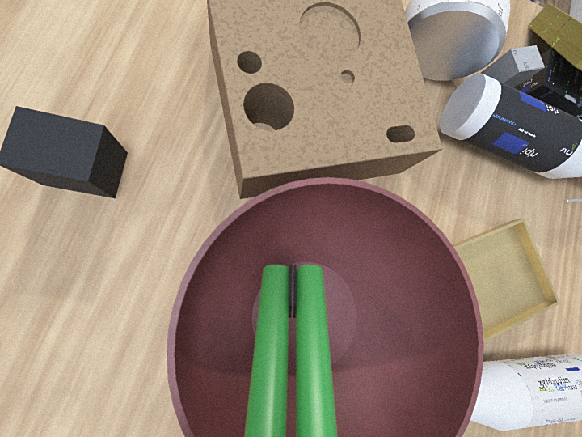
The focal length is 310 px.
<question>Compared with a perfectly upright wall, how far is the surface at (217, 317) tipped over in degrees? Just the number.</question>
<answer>43</answer>
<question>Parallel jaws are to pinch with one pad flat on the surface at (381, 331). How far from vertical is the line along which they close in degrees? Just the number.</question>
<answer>43</answer>
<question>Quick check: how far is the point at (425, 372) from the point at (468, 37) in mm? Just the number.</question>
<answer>261</answer>
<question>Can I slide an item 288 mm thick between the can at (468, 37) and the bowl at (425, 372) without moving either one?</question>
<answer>no</answer>
